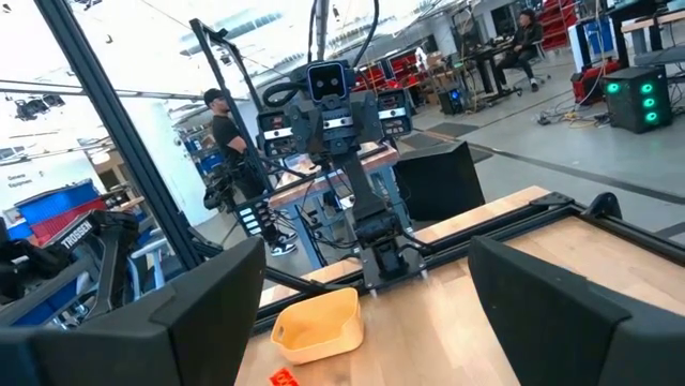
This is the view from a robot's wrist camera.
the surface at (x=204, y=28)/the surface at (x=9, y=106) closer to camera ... The surface at (x=204, y=28)
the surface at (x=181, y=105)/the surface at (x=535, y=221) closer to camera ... The surface at (x=535, y=221)
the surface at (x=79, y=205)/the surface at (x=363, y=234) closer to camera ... The surface at (x=363, y=234)
